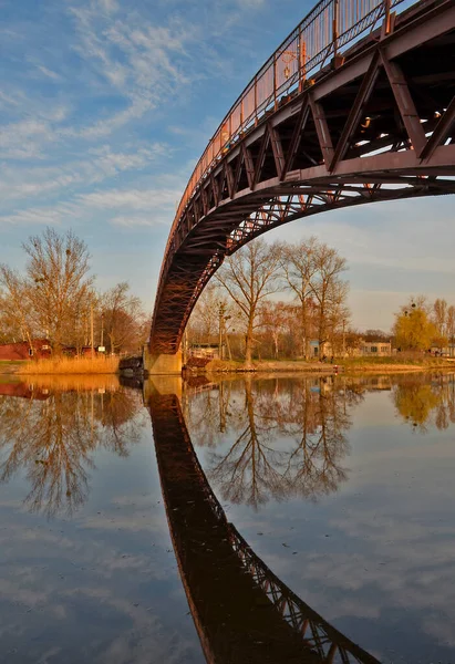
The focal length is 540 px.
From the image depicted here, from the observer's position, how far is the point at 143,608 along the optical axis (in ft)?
16.0

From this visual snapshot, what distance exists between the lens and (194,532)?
692cm

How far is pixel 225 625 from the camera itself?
4.56 m

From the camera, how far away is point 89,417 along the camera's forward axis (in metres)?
17.8

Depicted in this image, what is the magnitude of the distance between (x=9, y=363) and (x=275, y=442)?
4502cm

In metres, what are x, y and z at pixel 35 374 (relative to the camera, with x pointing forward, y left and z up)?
(41.97, 14.93, -3.32)

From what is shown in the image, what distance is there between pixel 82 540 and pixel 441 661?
14.1ft

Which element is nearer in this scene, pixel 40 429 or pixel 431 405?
pixel 40 429

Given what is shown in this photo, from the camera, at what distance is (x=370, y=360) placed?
56844 mm

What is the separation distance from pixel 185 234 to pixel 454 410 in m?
13.4

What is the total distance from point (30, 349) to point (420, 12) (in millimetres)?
52767

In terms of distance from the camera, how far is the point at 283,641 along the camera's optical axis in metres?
4.33

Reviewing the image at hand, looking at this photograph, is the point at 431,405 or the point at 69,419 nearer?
the point at 69,419

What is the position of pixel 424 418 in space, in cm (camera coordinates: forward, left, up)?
(1694, -620, -273)

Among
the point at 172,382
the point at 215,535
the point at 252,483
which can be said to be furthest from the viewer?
the point at 172,382

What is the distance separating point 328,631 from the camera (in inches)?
173

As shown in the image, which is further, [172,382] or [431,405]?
[172,382]

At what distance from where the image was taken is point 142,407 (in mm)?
21078

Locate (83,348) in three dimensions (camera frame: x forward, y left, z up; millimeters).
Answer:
(56656, 15142, -1689)

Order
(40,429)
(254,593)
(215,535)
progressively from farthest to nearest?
(40,429) → (215,535) → (254,593)

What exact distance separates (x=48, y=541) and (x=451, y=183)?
347 inches

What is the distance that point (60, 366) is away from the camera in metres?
40.7

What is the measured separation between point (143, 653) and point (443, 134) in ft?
20.1
